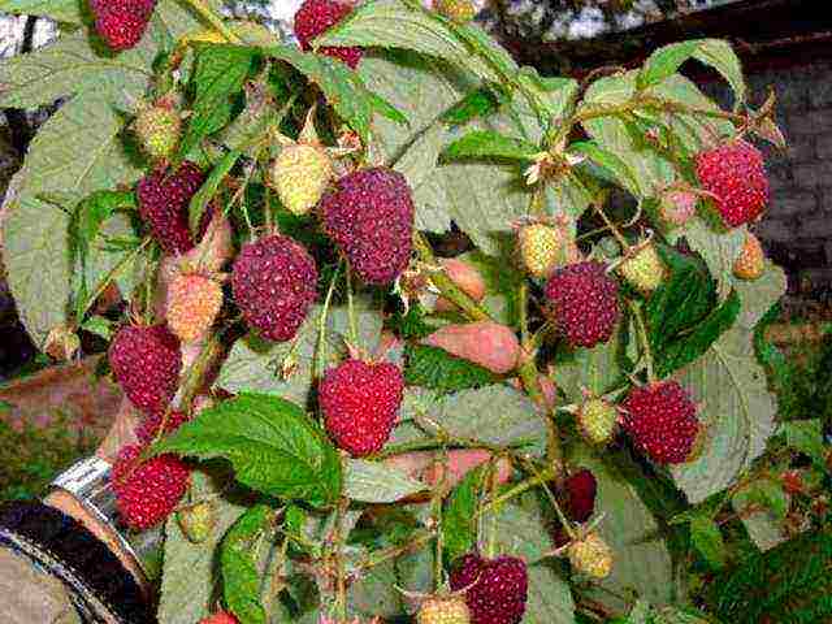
the dark purple raspberry @ (372, 222) width, estimated	2.4 cm
the unripe yellow raspberry @ (300, 177) depth value	43.4 cm
width across the unripe yellow raspberry @ (300, 177)	1.9 cm
